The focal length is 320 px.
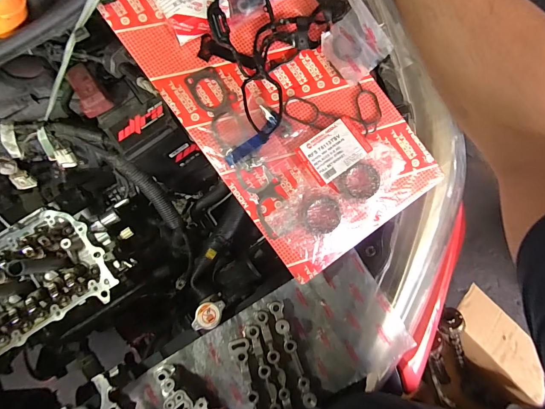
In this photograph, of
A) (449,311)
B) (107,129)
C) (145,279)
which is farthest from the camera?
(449,311)

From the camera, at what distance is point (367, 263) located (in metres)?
0.504

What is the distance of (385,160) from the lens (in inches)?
19.37

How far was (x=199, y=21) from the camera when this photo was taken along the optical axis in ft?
1.531

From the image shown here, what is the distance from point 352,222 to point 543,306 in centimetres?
29.3

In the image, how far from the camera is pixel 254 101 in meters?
0.499

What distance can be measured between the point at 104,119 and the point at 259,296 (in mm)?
384

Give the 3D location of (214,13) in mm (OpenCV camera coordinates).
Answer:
(-78, -263, 456)

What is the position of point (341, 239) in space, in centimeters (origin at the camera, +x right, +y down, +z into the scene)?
(10.8, 5.4, 48.4)

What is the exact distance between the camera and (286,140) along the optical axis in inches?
19.30

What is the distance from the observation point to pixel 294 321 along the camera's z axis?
0.525 meters

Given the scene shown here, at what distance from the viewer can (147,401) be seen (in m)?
0.520

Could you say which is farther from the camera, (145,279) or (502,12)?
(145,279)

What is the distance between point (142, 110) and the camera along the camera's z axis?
0.533 m

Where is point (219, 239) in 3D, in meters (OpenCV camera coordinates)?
(-0.096, 0.067, 0.605)

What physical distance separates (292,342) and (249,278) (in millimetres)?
135

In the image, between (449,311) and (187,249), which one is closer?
(187,249)

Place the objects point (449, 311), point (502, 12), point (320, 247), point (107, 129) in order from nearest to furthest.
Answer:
1. point (502, 12)
2. point (320, 247)
3. point (107, 129)
4. point (449, 311)

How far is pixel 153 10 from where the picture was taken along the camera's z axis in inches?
19.85

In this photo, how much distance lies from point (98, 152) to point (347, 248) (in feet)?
1.464

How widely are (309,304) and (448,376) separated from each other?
113.4cm

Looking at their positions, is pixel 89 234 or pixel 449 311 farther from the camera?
pixel 449 311

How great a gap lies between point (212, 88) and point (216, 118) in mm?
47
